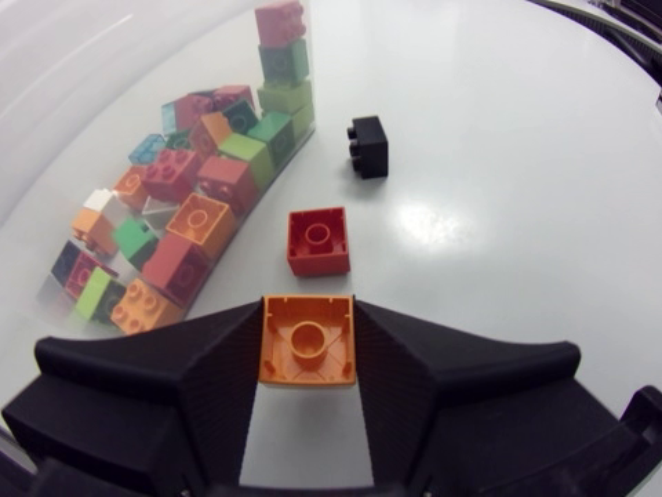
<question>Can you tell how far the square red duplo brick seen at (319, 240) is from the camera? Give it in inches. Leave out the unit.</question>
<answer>6.9</answer>
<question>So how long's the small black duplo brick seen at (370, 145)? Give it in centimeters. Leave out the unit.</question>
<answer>4.3</answer>
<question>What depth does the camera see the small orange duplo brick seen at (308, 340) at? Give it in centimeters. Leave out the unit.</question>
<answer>9.9</answer>
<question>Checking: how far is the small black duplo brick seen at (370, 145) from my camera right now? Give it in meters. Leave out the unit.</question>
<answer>0.189</answer>
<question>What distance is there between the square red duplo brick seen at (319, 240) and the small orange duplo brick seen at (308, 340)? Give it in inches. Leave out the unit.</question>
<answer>3.2</answer>
